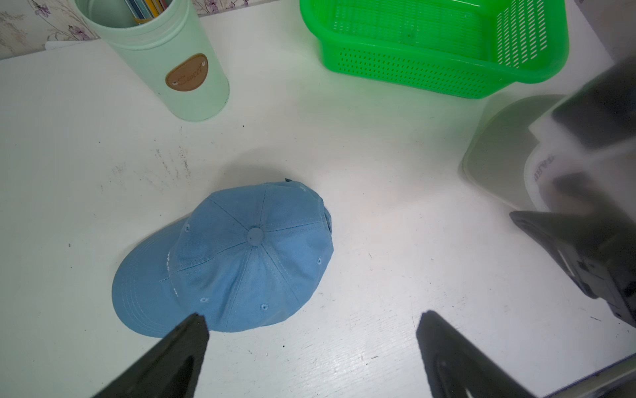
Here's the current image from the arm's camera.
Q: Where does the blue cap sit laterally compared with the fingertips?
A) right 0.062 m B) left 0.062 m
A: B
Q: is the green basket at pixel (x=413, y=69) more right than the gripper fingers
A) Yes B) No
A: A
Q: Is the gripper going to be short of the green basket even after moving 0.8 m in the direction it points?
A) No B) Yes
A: A
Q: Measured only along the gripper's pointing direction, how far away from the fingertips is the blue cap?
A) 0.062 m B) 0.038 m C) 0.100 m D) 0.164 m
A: C
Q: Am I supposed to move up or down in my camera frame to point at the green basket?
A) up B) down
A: A
